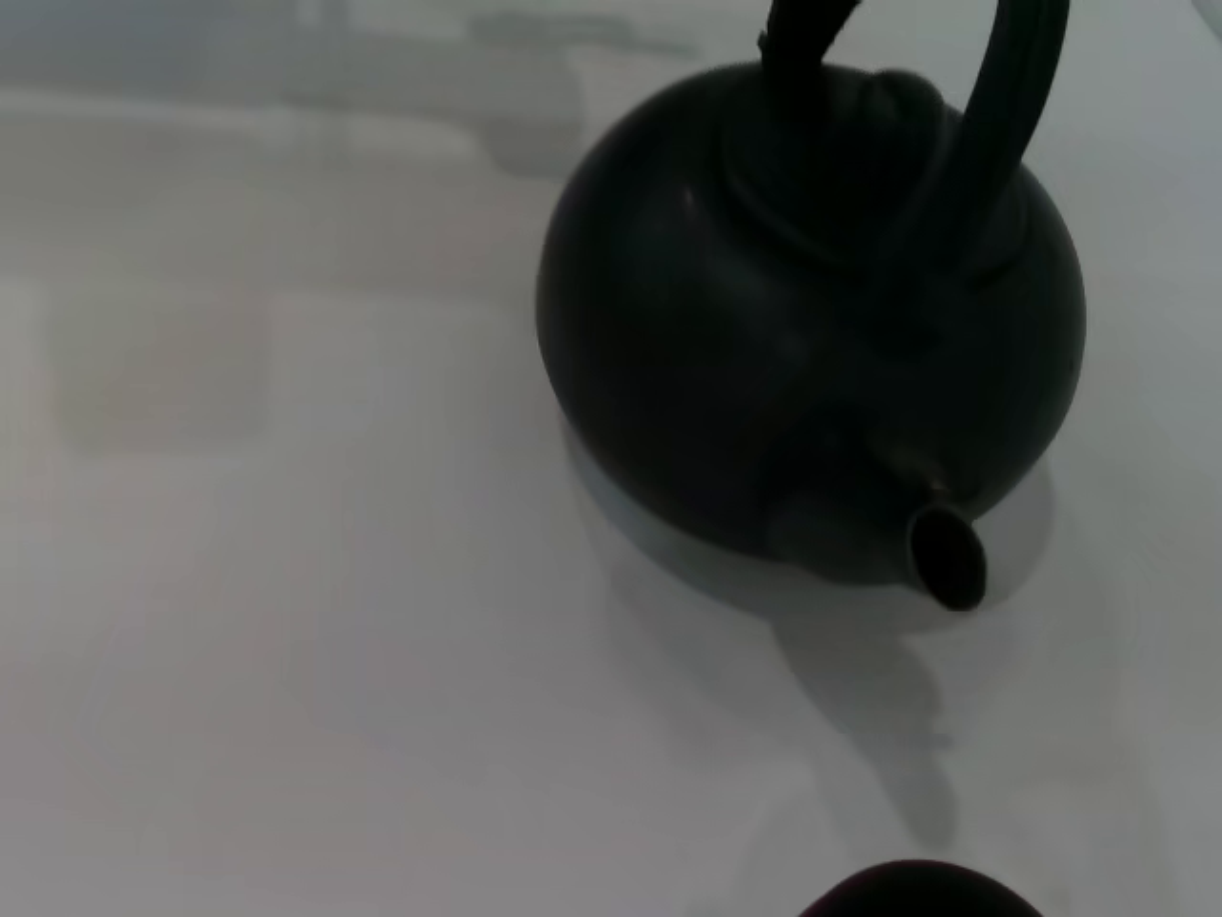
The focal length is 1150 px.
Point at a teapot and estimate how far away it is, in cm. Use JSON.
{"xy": [814, 316], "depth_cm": 23.7}
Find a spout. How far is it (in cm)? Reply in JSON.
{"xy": [946, 554], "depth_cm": 20.0}
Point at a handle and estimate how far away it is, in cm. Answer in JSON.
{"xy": [1011, 94], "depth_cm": 20.8}
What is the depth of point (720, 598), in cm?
29.0
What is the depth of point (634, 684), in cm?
27.0
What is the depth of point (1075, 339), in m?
0.269
